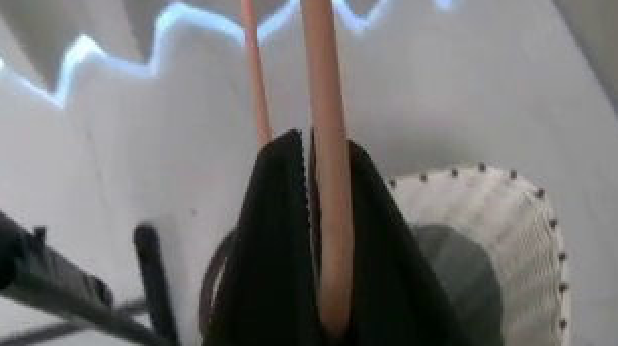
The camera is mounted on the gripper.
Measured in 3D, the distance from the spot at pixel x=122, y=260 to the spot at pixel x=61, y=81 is 342 mm.
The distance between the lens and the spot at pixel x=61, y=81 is 1132 mm.
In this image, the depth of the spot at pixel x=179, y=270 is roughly 1069 mm.
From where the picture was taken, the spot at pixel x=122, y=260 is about 1065 mm away.
